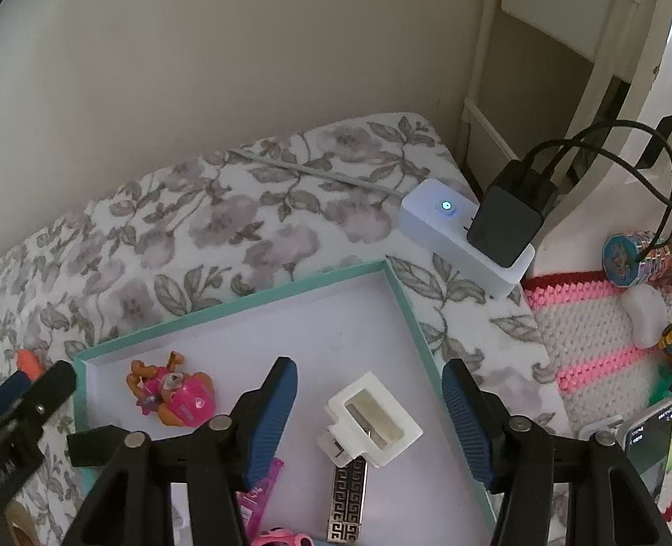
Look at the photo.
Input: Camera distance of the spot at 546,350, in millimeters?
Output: 198 mm
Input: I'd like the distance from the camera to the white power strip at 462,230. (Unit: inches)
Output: 8.9 in
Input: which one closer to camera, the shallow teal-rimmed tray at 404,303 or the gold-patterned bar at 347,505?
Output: The gold-patterned bar
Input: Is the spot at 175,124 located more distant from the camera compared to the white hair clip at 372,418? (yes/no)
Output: Yes
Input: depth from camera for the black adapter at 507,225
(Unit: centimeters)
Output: 17.4 cm
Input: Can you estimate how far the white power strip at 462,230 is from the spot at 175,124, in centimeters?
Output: 37.4 cm
